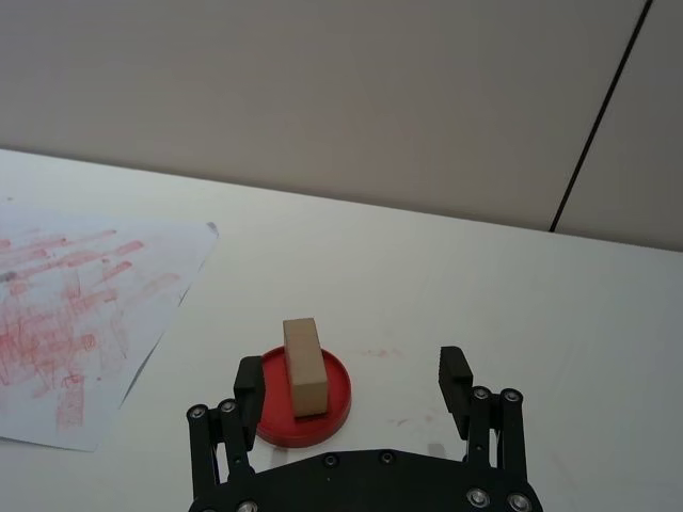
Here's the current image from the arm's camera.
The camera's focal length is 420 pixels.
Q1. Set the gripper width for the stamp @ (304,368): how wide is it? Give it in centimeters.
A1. About 2 cm

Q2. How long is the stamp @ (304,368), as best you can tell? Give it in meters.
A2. About 0.06 m

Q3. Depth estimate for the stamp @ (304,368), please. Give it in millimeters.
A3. About 226 mm

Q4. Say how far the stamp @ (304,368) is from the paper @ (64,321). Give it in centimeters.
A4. About 18 cm

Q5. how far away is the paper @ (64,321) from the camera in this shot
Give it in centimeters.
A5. About 28 cm

